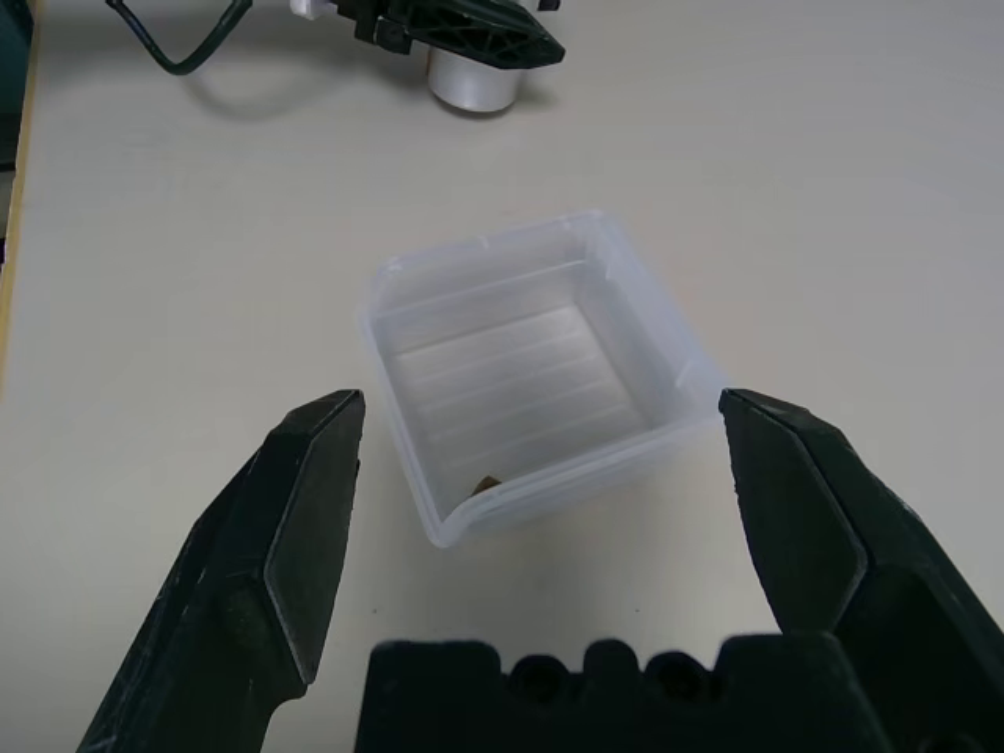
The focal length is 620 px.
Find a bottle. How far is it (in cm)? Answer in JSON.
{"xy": [472, 82], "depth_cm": 32.1}
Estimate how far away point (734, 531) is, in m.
0.22
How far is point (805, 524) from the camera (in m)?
0.09
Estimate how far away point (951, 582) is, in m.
0.07
